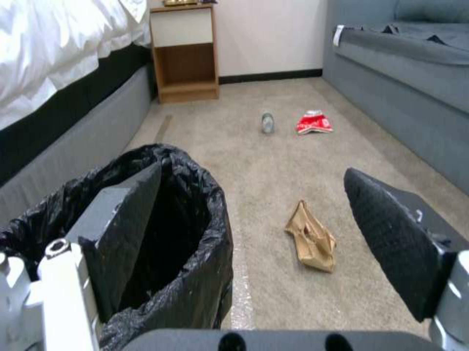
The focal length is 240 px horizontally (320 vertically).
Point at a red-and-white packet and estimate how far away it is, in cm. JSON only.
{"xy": [313, 121], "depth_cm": 116.4}
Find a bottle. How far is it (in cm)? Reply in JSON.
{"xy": [267, 118], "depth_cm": 115.7}
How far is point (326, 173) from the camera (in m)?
0.89
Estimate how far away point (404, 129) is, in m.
0.97
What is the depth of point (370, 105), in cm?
122.4
